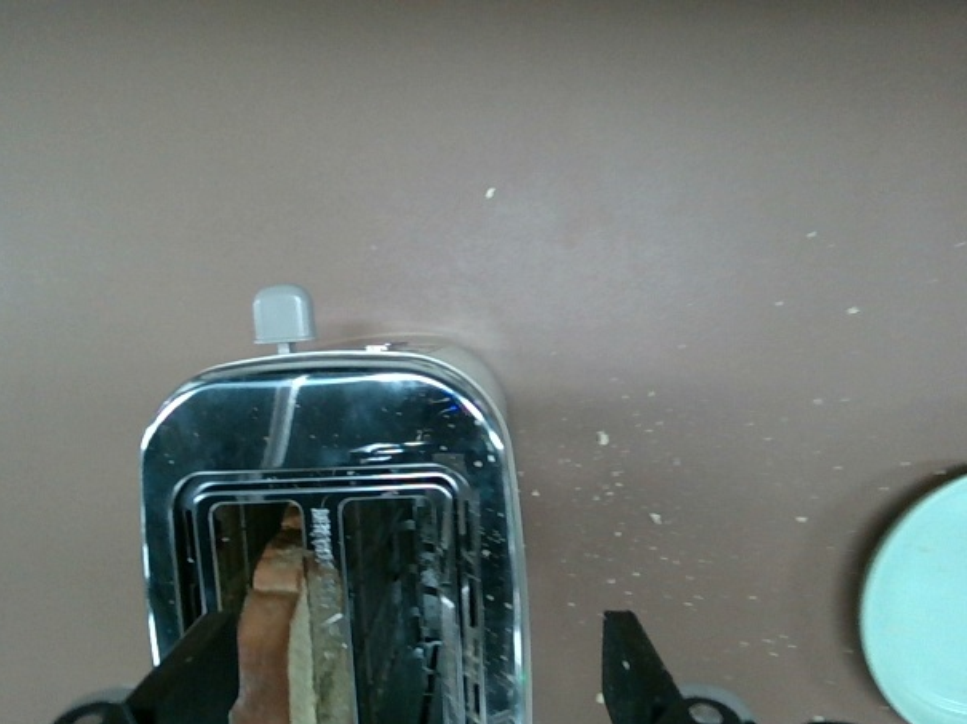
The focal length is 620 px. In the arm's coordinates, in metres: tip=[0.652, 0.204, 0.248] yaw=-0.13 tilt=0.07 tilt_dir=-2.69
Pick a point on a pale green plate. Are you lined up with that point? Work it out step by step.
Pale green plate: pixel (923, 624)
Going straight down, the gripper lands at: (445, 528)
Offset right in the image ~ 0.304 m
Offset up in the image ~ -0.133 m
Image right, in the arm's axes = (cos(yaw), sin(yaw)) = (cos(-0.13), sin(-0.13)) = (0.992, -0.130)
Image up, in the arm's axes = (-sin(yaw), cos(yaw)) = (0.130, 0.992)
Move = offset right * image right + offset up * image up = 0.304 * (0.992, -0.130) + (-0.133) * (0.130, 0.992) = (0.284, -0.171) m
New position = tip + move = (0.652, 0.204) + (0.284, -0.171) = (0.936, 0.033) m
Length of the move = sqrt(0.284**2 + (-0.171)**2) = 0.332 m
Lined up (within 0.02 m)? 0.332 >= 0.02, so no
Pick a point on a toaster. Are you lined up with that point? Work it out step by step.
Toaster: pixel (326, 419)
Going straight down, the gripper lands at: (445, 528)
Offset right in the image ~ -0.043 m
Offset up in the image ~ 0.043 m
Image right, in the arm's axes = (cos(yaw), sin(yaw)) = (cos(-0.13), sin(-0.13)) = (0.992, -0.130)
Image up, in the arm's axes = (-sin(yaw), cos(yaw)) = (0.130, 0.992)
Move = offset right * image right + offset up * image up = -0.043 * (0.992, -0.130) + 0.043 * (0.130, 0.992) = (-0.037, 0.048) m
New position = tip + move = (0.652, 0.204) + (-0.037, 0.048) = (0.615, 0.252) m
Length of the move = sqrt((-0.037)**2 + 0.048**2) = 0.061 m
Lined up (within 0.02 m)? 0.061 >= 0.02, so no
